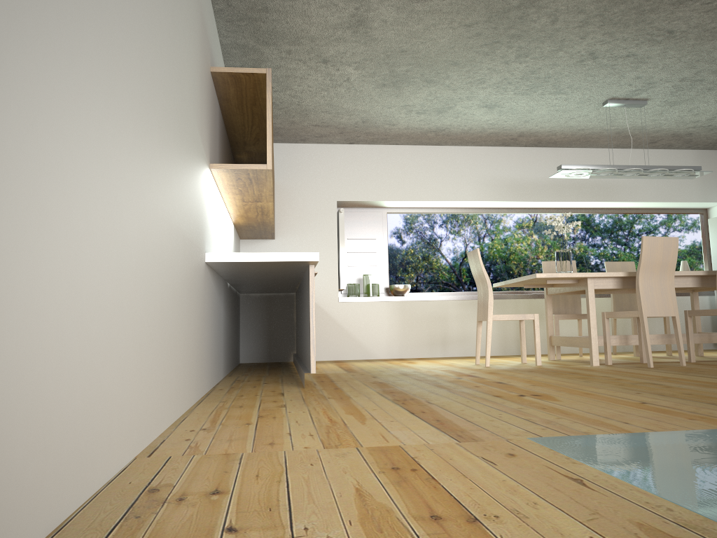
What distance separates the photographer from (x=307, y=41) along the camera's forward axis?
4.57 metres

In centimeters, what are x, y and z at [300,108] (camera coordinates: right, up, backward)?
(-55, 136, -596)

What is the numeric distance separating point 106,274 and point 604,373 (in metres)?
3.72

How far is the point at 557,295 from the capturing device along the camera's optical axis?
6519 millimetres

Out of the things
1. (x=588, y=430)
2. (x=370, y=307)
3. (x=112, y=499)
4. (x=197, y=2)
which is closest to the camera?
(x=112, y=499)

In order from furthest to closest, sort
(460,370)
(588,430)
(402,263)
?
(402,263) > (460,370) > (588,430)

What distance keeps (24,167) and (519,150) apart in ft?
22.7

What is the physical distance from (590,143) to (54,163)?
280 inches

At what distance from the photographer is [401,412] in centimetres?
261

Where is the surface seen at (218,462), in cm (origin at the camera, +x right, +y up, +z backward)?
(-38, -58, -170)

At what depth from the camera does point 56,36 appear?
3.86 ft

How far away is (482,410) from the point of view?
8.51 feet

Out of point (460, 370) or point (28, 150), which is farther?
point (460, 370)

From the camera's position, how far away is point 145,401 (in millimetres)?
1948

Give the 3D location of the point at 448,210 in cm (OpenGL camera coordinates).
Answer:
(110, 49, -762)

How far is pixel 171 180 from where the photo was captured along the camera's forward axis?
2.45m

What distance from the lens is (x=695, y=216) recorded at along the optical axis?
8.06m

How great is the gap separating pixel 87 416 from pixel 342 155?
596 centimetres

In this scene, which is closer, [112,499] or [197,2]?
[112,499]

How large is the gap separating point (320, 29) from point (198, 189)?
1.75 metres

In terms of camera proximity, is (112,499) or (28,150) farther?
(112,499)

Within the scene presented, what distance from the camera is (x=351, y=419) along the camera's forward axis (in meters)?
2.44

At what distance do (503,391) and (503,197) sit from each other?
4343mm
